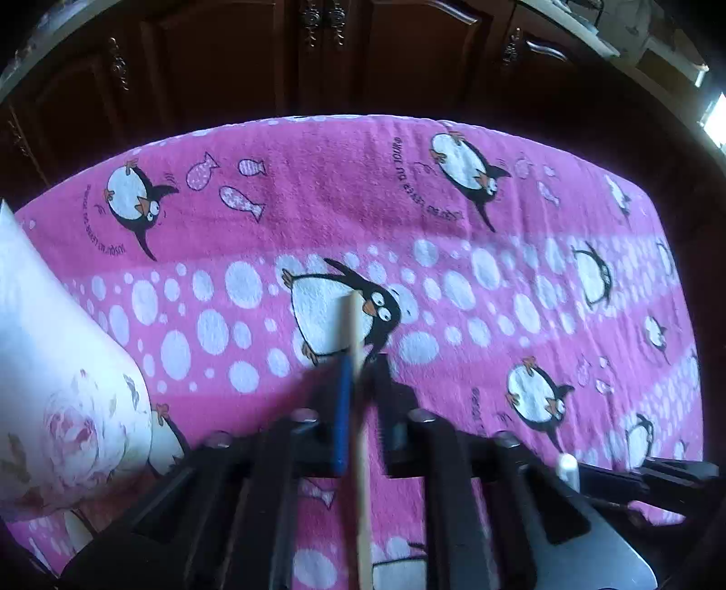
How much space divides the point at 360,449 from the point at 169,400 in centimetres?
9.1

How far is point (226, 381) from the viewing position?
111 millimetres

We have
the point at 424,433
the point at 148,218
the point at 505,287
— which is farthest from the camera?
the point at 505,287

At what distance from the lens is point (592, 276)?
155mm

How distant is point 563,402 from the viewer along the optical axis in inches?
4.75

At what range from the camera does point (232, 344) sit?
0.119 m

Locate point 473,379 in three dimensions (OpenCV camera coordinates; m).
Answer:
(0.055, 0.040, 0.124)

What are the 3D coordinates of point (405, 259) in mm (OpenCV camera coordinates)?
(24, -19, 142)

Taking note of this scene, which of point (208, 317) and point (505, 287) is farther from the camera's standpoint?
point (505, 287)

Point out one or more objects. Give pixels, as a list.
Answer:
- floral cup (59, 386)

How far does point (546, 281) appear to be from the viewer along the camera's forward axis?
15.0 centimetres

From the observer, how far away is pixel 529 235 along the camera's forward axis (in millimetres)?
151

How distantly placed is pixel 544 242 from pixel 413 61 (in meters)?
0.528

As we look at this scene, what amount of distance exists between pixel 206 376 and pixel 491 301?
0.150 m

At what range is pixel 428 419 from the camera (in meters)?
0.076

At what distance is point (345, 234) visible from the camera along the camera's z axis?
0.138 meters

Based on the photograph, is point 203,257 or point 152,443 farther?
point 203,257

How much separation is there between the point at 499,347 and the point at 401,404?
3.01 inches
